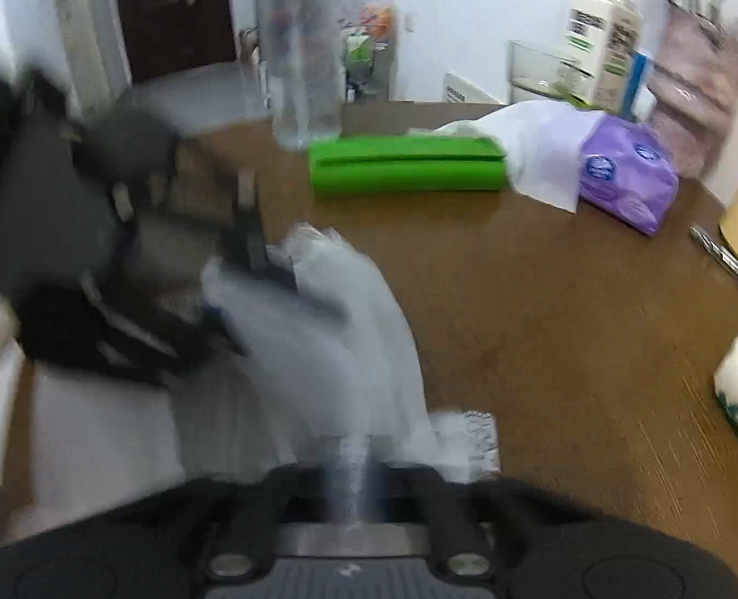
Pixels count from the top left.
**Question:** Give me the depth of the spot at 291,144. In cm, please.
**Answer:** 36.4

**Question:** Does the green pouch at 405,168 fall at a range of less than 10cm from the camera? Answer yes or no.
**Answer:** No.

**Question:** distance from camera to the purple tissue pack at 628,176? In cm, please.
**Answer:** 27.9

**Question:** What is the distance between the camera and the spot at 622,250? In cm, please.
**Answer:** 28.6

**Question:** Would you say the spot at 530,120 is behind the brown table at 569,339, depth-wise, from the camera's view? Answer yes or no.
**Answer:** Yes.

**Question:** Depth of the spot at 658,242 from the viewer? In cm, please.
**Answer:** 30.1

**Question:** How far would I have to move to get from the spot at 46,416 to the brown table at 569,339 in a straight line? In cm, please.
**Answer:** 30.9

